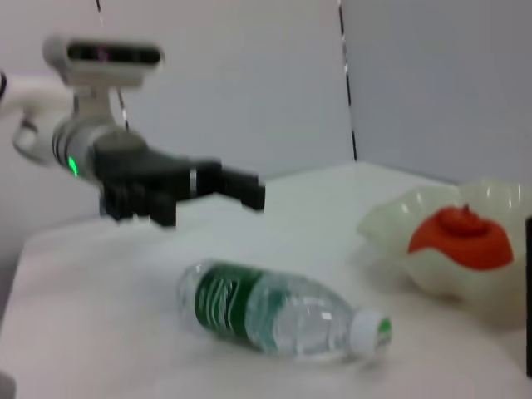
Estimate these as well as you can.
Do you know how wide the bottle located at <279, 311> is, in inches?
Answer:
Roughly 2.4 in.
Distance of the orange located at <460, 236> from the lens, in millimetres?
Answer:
Roughly 430 mm.
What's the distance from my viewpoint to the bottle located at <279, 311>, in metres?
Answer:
Roughly 0.359 m.
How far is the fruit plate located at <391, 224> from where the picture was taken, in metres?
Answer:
Roughly 0.508 m.
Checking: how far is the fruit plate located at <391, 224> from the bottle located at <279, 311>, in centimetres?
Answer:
Roughly 19.6 cm.
